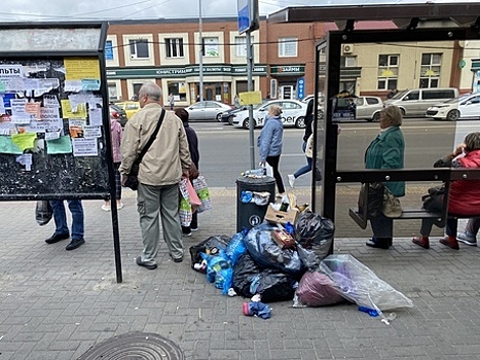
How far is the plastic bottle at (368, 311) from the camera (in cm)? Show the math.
Opposite edges: (357, 308), (379, 314)
Real span: about 18.3 cm
Apparent span = sqrt((379 - 357)^2 + (314 - 308)^2) = 23 px
Focal length: about 380 px
Depth = focal length * real span / apparent span = 380 * 18.3 / 23 = 302.3 cm
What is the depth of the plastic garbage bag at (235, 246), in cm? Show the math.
Opposite edges: (246, 231), (228, 258)
Real span: about 32.4 cm
Apparent span = sqrt((246 - 228)^2 + (258 - 231)^2) = 32 px
Depth = focal length * real span / apparent span = 380 * 32.4 / 32 = 384.8 cm
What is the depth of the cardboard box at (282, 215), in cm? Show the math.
Opposite edges: (266, 212), (296, 217)
Real span: about 31.1 cm
Apparent span = sqrt((296 - 266)^2 + (217 - 212)^2) = 30 px
Depth = focal length * real span / apparent span = 380 * 31.1 / 30 = 393.9 cm
